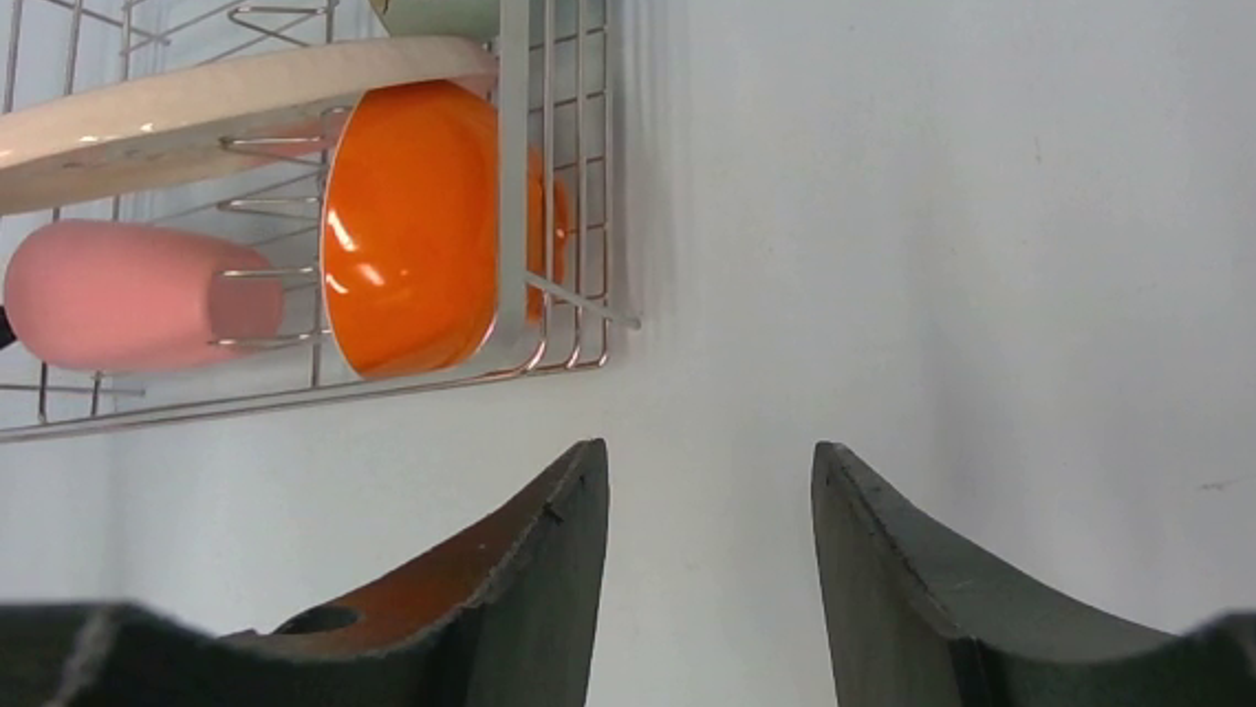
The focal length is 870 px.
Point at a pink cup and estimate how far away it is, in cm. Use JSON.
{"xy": [124, 298], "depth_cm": 38.2}
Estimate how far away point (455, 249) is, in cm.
25.3
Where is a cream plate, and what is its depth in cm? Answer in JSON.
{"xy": [148, 133], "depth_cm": 21.7}
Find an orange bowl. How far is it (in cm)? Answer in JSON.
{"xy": [408, 254], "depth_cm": 24.8}
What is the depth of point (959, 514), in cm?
29.3
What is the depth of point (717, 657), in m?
0.326
